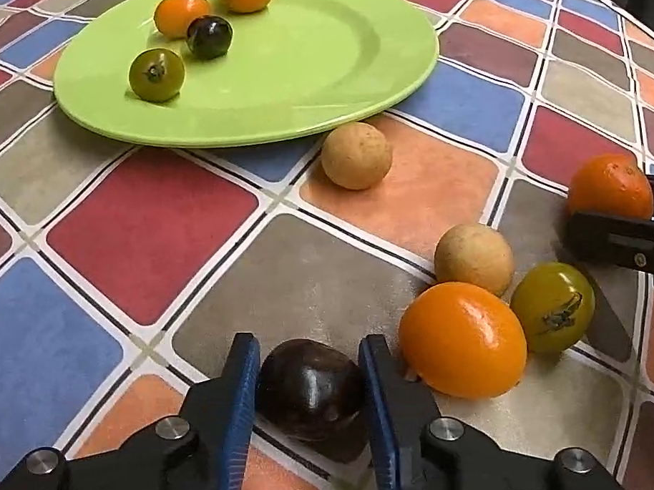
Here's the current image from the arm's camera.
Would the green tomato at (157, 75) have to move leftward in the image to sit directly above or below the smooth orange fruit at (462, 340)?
no
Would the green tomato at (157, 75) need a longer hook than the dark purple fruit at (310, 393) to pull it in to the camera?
yes
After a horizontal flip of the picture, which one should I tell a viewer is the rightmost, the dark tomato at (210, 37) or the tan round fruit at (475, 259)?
the dark tomato
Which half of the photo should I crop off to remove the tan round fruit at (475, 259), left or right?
right
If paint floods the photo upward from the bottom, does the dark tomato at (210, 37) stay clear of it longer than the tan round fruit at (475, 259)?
yes
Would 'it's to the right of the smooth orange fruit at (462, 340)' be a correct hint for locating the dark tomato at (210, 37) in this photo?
no
